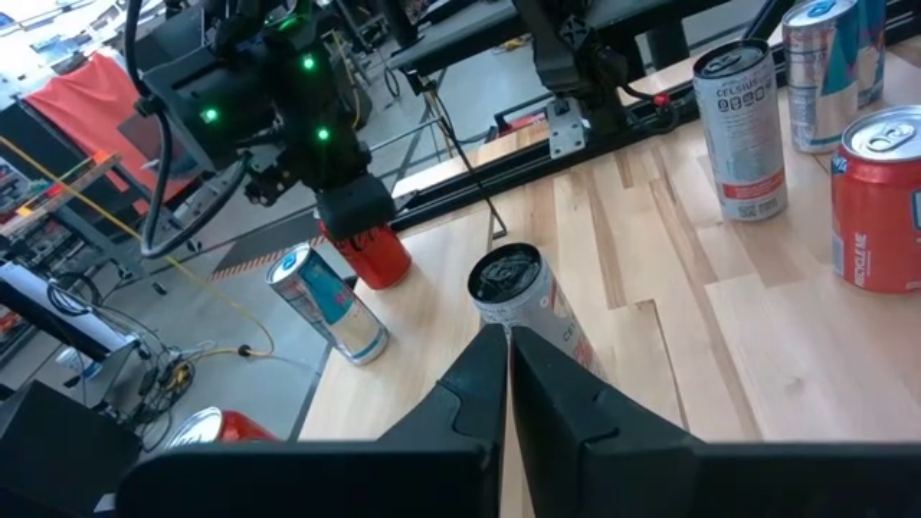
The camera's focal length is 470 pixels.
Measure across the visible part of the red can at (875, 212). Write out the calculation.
True size ≈ 12.5 cm
Edge pixels: (875, 112), (875, 291)
Size in the image = 291 - 112 = 179 px
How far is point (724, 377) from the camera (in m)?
0.35
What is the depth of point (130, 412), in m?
2.65
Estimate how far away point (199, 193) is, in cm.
490.1
